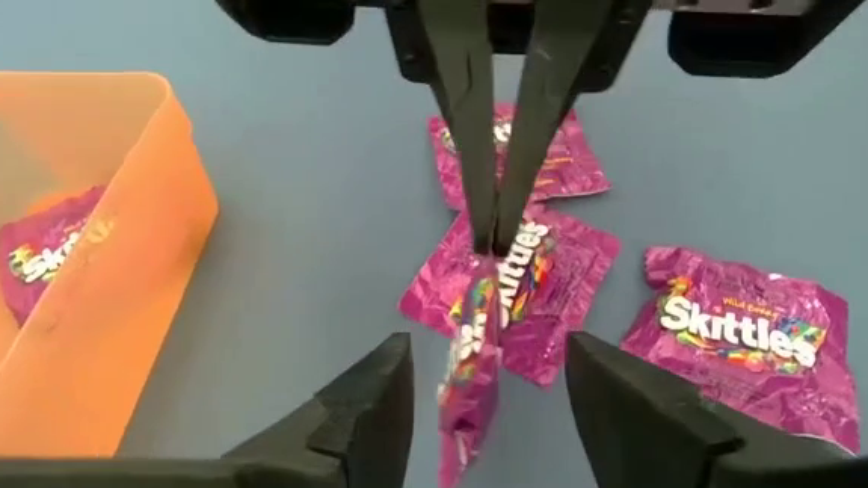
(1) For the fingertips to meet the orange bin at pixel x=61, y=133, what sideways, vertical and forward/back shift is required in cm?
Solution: Left: 19.2 cm, then up: 4.1 cm, then forward: 14.3 cm
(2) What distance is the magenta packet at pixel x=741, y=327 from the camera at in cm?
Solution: ~19.1 cm
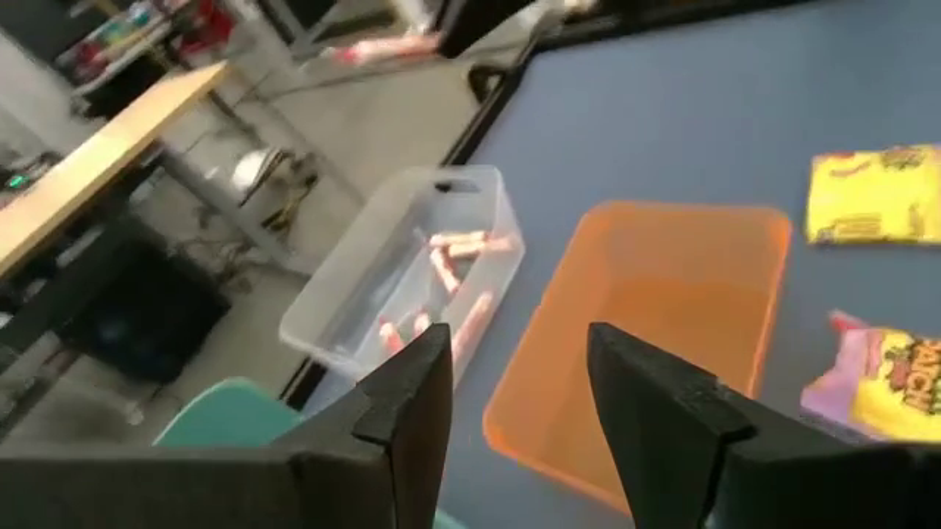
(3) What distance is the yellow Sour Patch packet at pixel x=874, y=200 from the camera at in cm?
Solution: ~30.6 cm
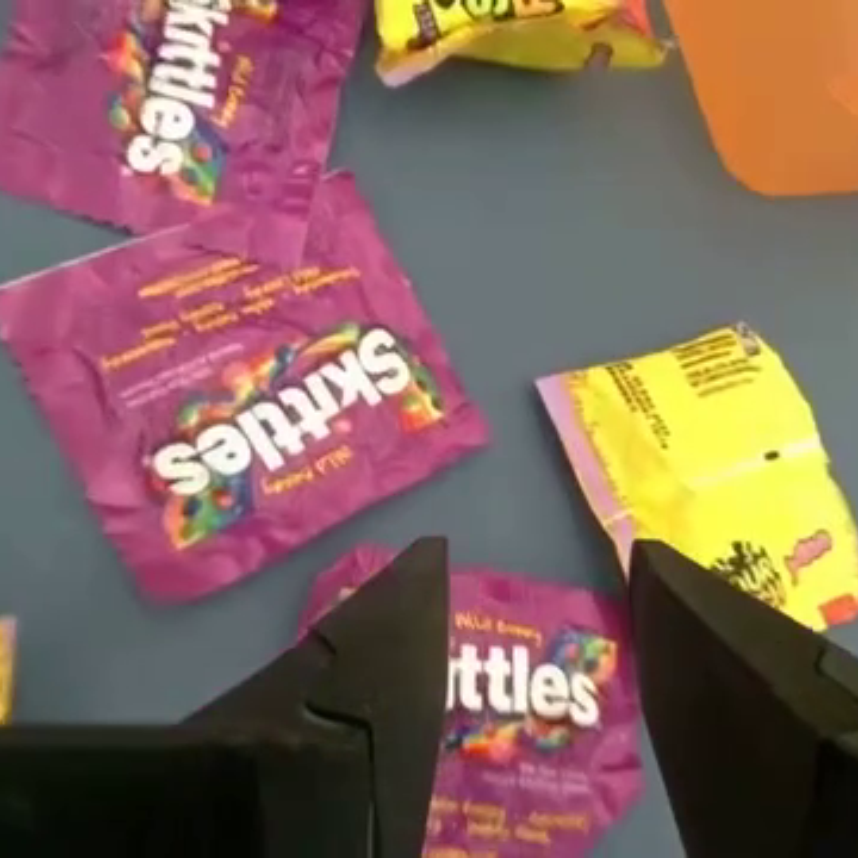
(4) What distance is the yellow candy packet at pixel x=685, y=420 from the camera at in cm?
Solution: ~19.2 cm
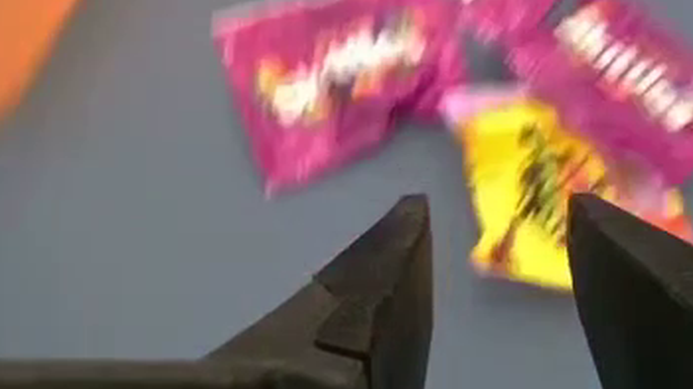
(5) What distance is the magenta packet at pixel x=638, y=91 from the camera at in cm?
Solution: ~22.5 cm
